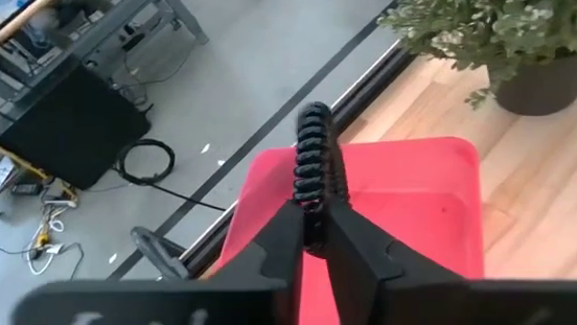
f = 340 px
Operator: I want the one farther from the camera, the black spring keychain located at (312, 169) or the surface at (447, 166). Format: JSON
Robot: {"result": "surface at (447, 166)"}
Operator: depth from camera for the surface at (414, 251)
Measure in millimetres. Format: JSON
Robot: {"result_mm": 69}
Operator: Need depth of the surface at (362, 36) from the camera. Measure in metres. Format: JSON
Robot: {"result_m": 1.791}
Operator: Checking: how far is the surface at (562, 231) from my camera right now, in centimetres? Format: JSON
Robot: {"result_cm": 24.1}
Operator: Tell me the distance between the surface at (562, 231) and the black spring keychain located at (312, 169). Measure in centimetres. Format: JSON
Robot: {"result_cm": 23.8}
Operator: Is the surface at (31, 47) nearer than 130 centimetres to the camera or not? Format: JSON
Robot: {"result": false}
